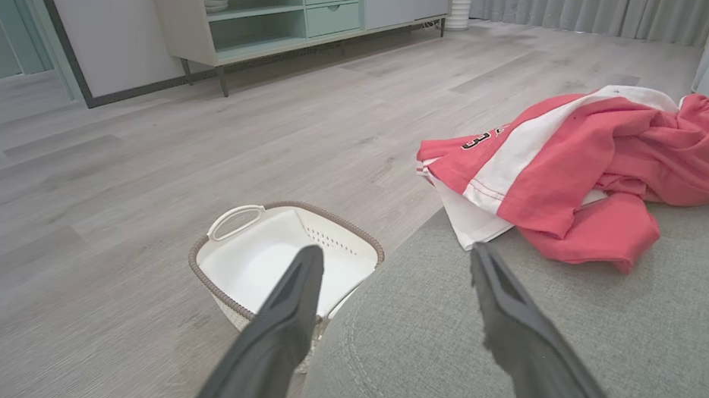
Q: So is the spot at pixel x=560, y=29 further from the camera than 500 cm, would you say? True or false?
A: false
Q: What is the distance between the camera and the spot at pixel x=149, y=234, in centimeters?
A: 95.3 cm
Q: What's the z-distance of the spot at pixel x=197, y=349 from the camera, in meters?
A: 0.664 m
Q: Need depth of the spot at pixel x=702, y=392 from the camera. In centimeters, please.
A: 16.5 cm
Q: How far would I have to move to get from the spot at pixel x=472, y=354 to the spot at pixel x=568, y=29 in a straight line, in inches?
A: 155.7 in
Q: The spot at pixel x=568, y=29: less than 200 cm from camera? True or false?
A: false
